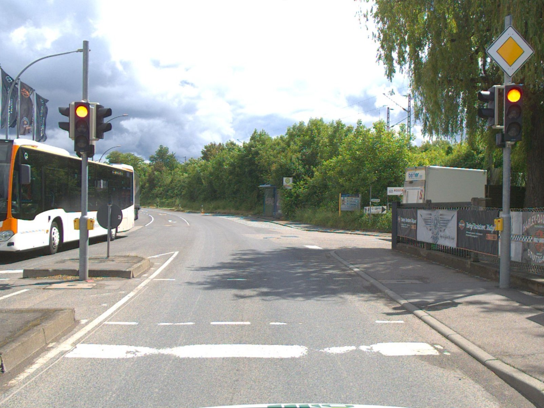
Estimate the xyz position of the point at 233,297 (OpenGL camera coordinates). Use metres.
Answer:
(-0.62, -1.41, -8.72)

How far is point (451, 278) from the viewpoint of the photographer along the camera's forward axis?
33.8ft

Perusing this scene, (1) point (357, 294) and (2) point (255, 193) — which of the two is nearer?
(1) point (357, 294)

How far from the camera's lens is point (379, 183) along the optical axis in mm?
35831

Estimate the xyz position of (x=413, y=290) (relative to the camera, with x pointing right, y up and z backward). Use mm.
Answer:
(2340, -1369, -9065)

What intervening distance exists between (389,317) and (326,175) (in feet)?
118

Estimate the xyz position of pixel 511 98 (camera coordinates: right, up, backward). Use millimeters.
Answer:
(7994, 3361, -18176)

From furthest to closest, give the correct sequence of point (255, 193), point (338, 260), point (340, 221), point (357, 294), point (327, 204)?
point (255, 193)
point (327, 204)
point (340, 221)
point (338, 260)
point (357, 294)

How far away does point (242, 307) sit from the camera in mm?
8008

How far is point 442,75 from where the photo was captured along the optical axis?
17350 millimetres

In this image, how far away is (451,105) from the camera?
1889cm

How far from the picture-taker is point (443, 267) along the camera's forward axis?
39.2 feet

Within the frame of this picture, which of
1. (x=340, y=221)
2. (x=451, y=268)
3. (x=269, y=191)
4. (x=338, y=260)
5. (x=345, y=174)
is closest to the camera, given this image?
(x=451, y=268)

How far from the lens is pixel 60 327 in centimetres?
619

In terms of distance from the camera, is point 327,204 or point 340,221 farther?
point 327,204

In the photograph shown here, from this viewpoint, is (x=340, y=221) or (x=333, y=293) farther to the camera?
(x=340, y=221)

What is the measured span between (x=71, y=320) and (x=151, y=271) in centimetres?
528

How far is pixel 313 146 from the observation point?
4753cm

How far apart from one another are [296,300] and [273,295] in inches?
21.6

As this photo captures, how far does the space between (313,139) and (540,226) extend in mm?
40355

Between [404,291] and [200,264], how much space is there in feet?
19.7

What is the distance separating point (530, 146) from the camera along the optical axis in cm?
1911

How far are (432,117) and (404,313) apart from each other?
43.8 ft
